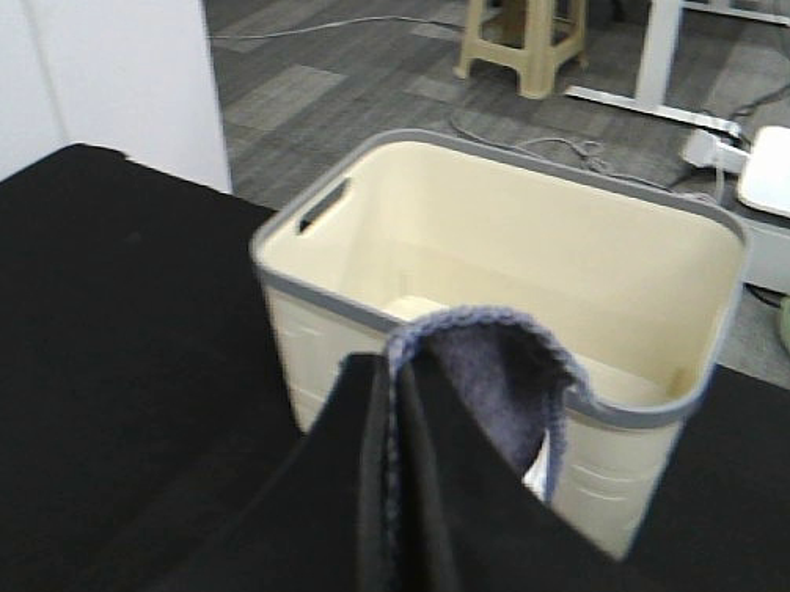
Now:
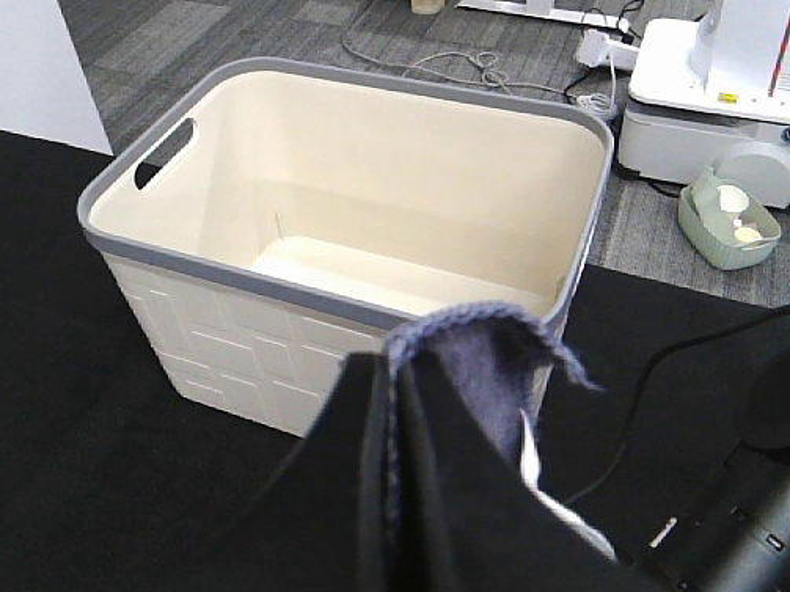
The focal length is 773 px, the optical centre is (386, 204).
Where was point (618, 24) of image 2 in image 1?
[727, 127]
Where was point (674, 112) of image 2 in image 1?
[782, 220]
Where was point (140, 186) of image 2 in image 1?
[300, 232]
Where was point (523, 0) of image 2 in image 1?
[631, 95]
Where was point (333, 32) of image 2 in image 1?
[441, 107]
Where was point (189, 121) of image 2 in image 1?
[347, 180]
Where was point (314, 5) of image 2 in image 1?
[425, 80]
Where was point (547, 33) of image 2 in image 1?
[653, 129]
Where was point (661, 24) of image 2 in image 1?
[775, 132]
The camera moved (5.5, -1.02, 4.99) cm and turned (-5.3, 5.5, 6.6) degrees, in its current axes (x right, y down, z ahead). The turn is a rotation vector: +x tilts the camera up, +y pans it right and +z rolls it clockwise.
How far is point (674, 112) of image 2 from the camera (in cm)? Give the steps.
Match in image 1: (782, 220)
Lens distortion: small
With the camera's turn undone = (782, 220) rotated by (5.3, -5.5, -6.6) degrees = (689, 110)
Parallax in x = 689 - 674 = 15 px
Pixels from centre = 689 - 386 = 303 px
Depth = (focal length × move right - pixels from centre × move ahead) / parallax = (773 × 5.5 - 303 × 4.99) / 15 = (4251.5 - 1511.97) / 15 = 2739.53 / 15 = 182.6 cm
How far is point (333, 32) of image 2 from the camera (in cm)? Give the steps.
Match in image 1: (441, 107)
Lens distortion: small
With the camera's turn undone = (441, 107) rotated by (5.3, -5.5, -6.6) degrees = (351, 32)
Parallax in x = 351 - 333 = 18 px
Pixels from centre = 351 - 386 = -35 px
Depth = (focal length × move right - pixels from centre × move ahead) / parallax = (773 × 5.5 - (-35) × 4.99) / 18 = (4251.5 - (-174.65)) / 18 = 4426.15 / 18 = 245.9 cm
